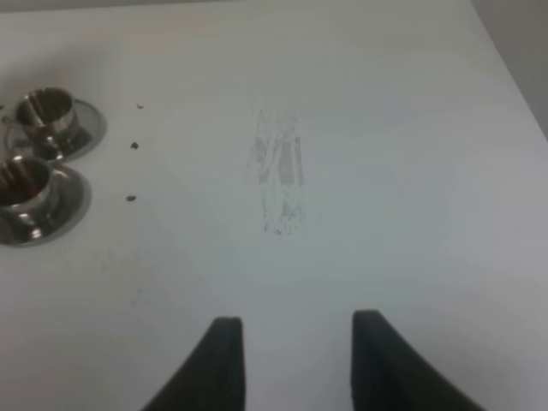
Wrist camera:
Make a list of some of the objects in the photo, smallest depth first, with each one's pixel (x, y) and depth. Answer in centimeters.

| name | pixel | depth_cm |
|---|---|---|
| metal cup | [30, 197] | 44.9 |
| metal saucer | [74, 200] | 46.2 |
| metal cup | [48, 116] | 51.7 |
| metal saucer | [92, 128] | 52.4 |

